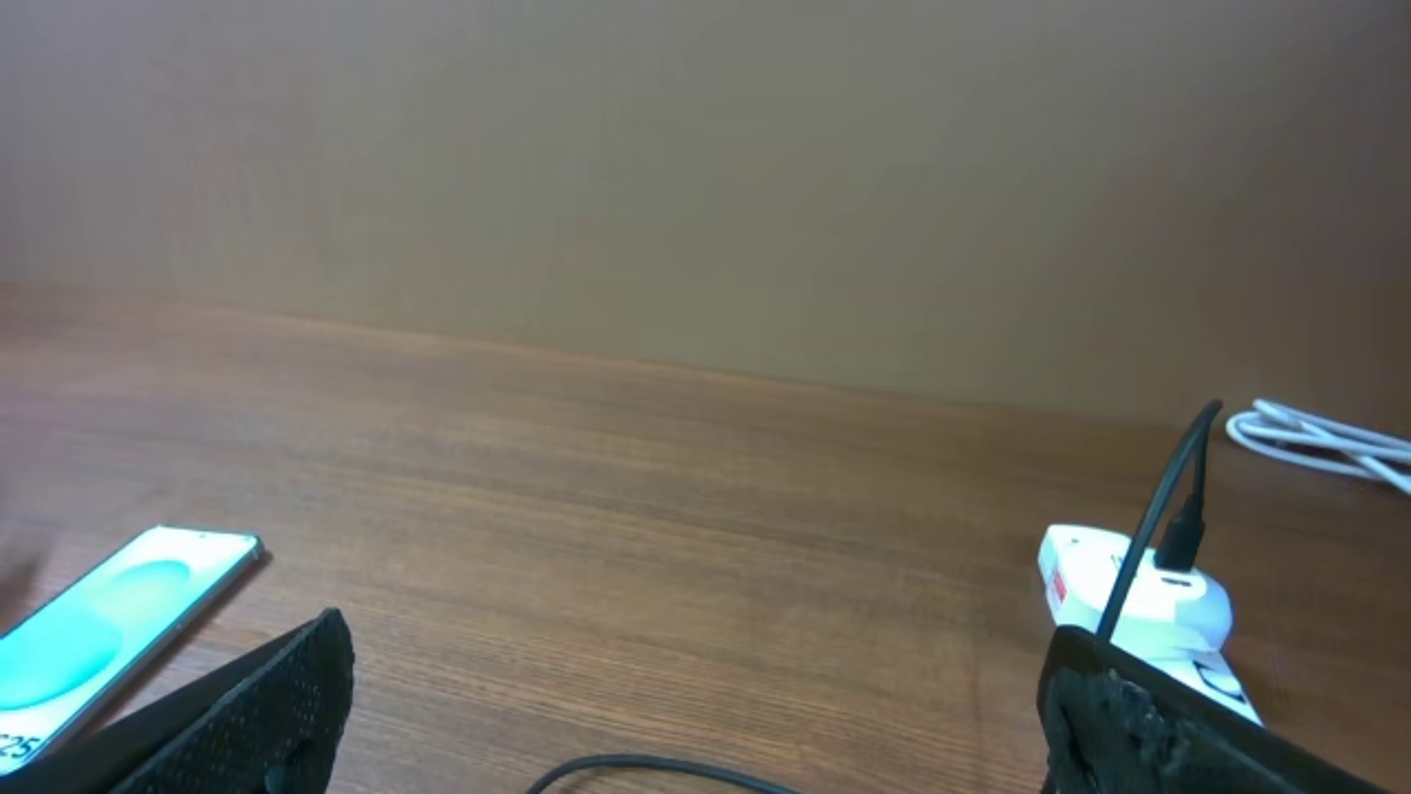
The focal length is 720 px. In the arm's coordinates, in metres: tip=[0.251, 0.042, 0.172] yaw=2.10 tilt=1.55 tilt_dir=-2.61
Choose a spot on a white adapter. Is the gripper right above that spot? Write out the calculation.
White adapter: at (1178, 616)
Where the gripper would land: below the image
Gap right in the image ≈ 0.215 m
Gap up in the image ≈ 0.168 m
Image right, in the arm's axes = (cos(yaw), sin(yaw)) = (cos(2.10), sin(2.10)) = (-0.505, 0.863)
Image up, in the arm's axes = (-sin(yaw), cos(yaw)) = (-0.863, -0.505)
Move = gap right · image right + gap up · image up = 0.215 · (-0.505, 0.863) + 0.168 · (-0.863, -0.505) = (-0.254, 0.101) m
Goal = tip + move = (0.251, 0.042) + (-0.254, 0.101) = (-0.003, 0.143) m
Distance to move = √((-0.254)² + 0.101²) = 0.273 m
Lined up (within 0.02 m)? 0.273 ≥ 0.02, so no
